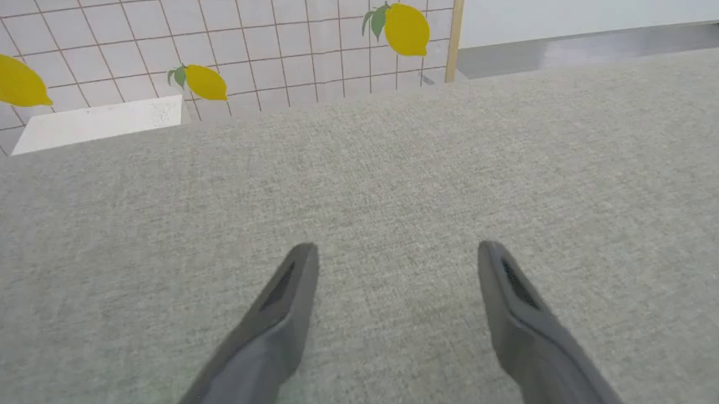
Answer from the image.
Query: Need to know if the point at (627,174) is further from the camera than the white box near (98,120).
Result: No
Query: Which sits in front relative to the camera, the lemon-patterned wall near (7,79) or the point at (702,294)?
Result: The point at (702,294)
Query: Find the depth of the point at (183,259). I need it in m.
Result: ~0.165 m
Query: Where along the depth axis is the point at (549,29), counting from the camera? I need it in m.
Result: ~0.999 m
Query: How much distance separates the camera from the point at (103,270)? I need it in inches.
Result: ~6.4 in
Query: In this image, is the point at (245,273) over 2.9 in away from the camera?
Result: Yes
